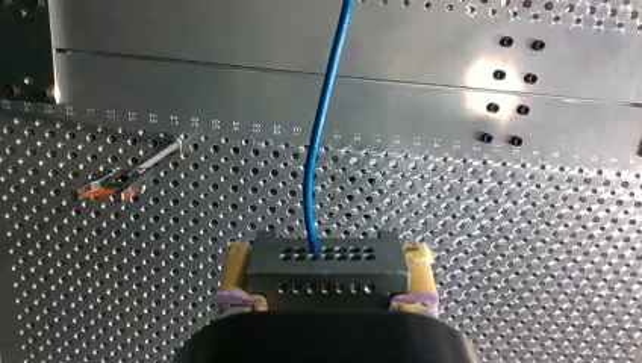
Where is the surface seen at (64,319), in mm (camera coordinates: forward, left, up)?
(509, 288, -140)

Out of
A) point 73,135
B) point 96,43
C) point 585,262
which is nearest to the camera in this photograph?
point 96,43

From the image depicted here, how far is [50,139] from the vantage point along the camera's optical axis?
0.447 m

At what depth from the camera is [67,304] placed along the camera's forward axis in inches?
19.83

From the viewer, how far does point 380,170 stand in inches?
18.17

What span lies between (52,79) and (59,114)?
0.033 m

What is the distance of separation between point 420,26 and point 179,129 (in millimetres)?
248

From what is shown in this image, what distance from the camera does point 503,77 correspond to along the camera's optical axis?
1.426ft

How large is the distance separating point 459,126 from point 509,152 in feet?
0.192

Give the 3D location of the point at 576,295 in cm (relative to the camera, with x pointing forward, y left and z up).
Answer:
(50.9, -28.1, -11.3)

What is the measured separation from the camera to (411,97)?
0.439 metres

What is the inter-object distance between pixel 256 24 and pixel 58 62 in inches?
7.42

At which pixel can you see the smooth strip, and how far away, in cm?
(229, 46), 42.3 cm

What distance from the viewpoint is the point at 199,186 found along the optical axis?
0.464 metres

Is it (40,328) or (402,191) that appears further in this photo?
(40,328)

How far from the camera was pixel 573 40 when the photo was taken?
0.425 metres

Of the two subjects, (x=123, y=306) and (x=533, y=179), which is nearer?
(x=533, y=179)

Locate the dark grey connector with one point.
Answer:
[326,268]

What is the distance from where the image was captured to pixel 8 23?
0.411m
